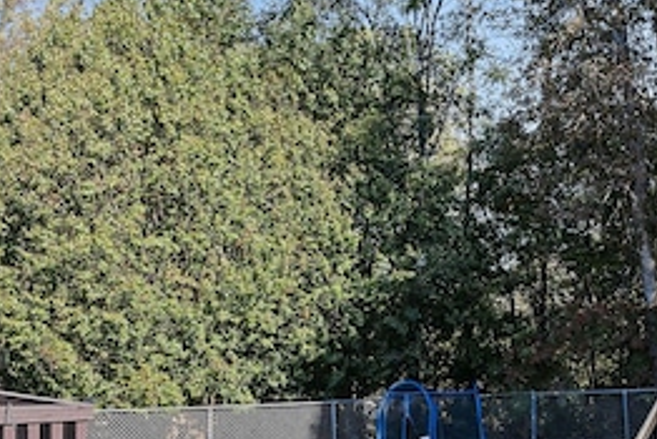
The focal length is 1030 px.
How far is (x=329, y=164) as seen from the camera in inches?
793

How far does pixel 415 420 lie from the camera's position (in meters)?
15.3

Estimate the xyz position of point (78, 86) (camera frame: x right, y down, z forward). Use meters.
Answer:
(-4.13, -2.19, 18.06)

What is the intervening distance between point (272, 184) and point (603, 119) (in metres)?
6.04

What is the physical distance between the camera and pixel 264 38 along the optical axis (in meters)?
20.8

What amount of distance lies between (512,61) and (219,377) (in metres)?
9.02

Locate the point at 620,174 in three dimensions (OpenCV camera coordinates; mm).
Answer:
(5302, -826, 18395)

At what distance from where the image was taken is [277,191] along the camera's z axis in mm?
19037

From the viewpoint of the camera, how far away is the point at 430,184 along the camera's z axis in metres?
20.6

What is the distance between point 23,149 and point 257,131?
13.4ft

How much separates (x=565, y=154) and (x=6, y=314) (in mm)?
10112

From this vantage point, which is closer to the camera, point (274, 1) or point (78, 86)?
point (78, 86)

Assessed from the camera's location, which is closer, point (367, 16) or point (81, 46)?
point (81, 46)

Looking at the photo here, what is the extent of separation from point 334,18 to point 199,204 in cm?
651

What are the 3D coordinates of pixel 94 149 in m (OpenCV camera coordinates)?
(-3.82, -1.12, 17.64)

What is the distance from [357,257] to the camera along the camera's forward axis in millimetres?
19562

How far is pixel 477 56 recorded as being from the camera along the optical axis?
22.9m

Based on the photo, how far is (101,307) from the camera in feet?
56.1

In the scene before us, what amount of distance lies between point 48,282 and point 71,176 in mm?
1801

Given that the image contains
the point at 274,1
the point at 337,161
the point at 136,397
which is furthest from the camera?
the point at 274,1

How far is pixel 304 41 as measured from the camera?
67.9 ft

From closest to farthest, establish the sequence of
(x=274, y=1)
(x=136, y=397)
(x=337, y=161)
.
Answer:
(x=136, y=397), (x=337, y=161), (x=274, y=1)

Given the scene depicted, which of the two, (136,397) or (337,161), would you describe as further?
(337,161)
